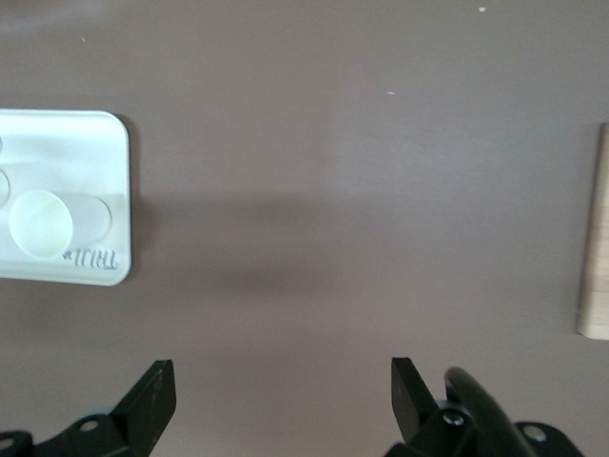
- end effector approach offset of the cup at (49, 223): 27.6 cm
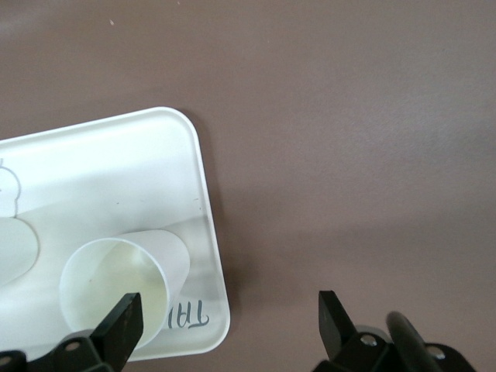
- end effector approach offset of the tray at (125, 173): 12.2 cm
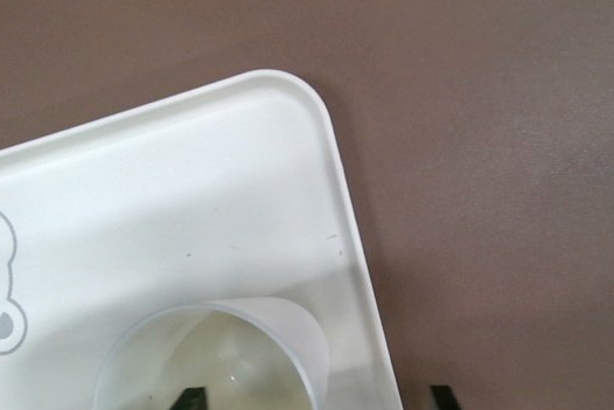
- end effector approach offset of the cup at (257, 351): 5.9 cm
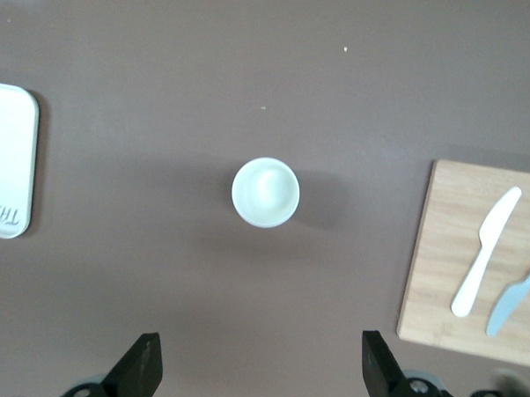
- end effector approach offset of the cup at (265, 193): 26.8 cm
